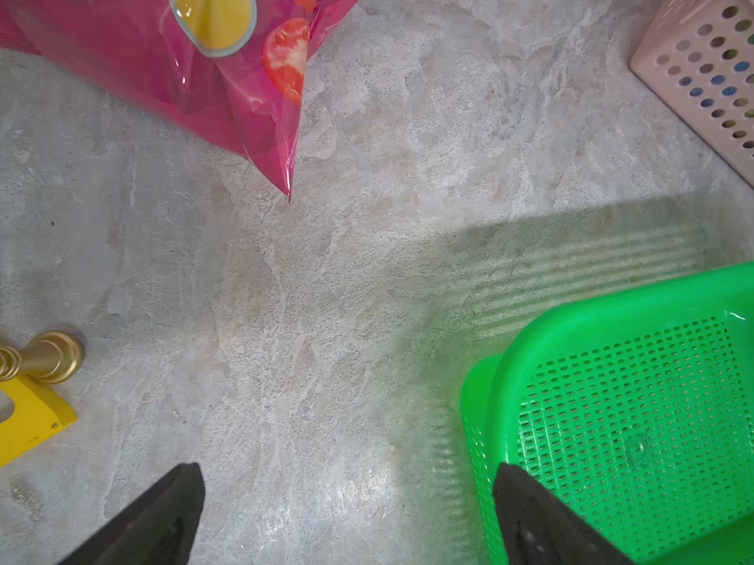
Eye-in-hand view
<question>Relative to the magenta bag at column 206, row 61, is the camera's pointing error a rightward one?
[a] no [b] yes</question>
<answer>[b] yes</answer>
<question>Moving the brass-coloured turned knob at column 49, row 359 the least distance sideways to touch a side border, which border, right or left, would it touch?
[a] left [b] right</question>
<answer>[a] left</answer>
